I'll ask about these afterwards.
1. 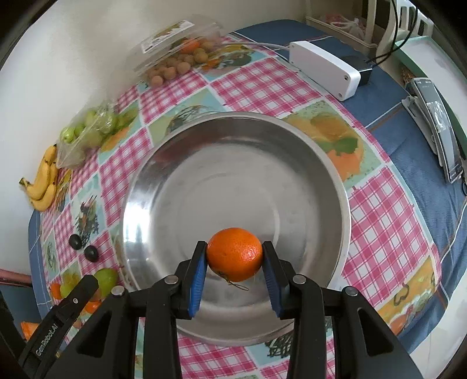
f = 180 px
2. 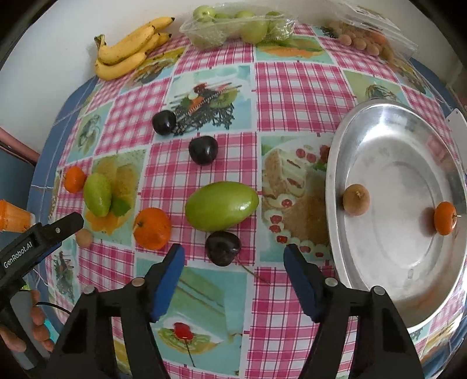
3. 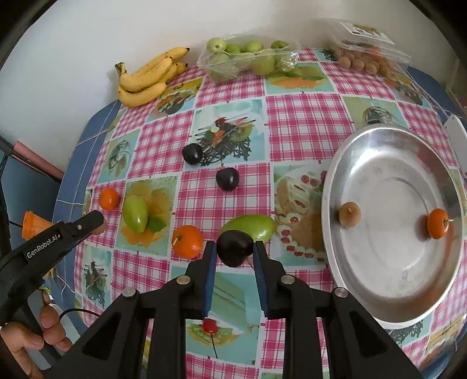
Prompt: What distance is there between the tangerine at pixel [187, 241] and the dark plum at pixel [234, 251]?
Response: My estimate is 77 mm.

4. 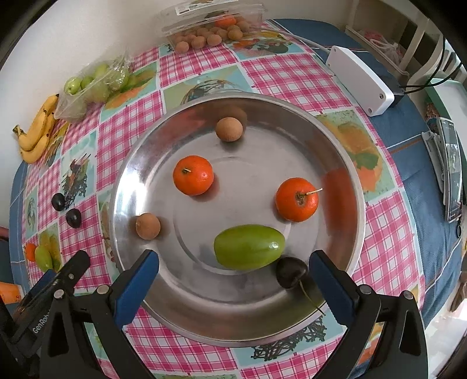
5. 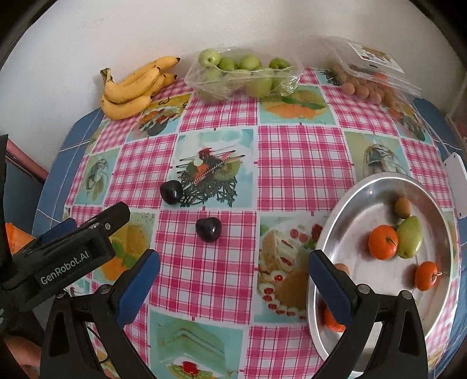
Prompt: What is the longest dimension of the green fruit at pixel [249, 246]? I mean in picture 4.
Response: 56 mm.

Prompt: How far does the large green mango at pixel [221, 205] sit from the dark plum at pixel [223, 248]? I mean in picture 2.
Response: I get 32 mm.

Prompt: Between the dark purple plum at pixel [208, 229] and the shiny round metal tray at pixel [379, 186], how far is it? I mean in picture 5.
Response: They're about 198 mm apart.

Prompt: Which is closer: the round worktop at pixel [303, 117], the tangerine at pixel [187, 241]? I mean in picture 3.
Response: The nearer one is the tangerine.

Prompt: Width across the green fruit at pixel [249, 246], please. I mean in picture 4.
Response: Somewhere near 37 mm.

